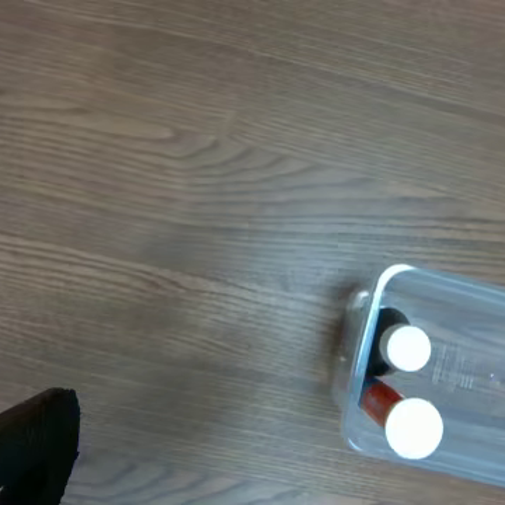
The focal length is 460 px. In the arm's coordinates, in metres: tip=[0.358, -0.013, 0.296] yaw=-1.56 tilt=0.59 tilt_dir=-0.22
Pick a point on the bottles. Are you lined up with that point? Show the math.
Bottles: at (408, 407)
Where the gripper would land: (241, 331)
Offset right in the picture: about 0.094 m
Offset up in the picture: about -0.037 m
Picture right, in the arm's axes = (cos(yaw), sin(yaw)) = (cos(-1.56), sin(-1.56)) = (0.011, -1.000)
Picture up, in the arm's axes = (-sin(yaw), cos(yaw)) = (1.000, 0.011)
Move = offset right * picture right + offset up * picture up = 0.094 * (0.011, -1.000) + (-0.037) * (1.000, 0.011) = (-0.036, -0.094) m
Target = tip + move = (0.358, -0.013) + (-0.036, -0.094) = (0.322, -0.107) m
Length of the move = sqrt((-0.036)^2 + (-0.094)^2) = 0.101 m
Lined up (within 0.02 m)? 0.101 >= 0.02, so no
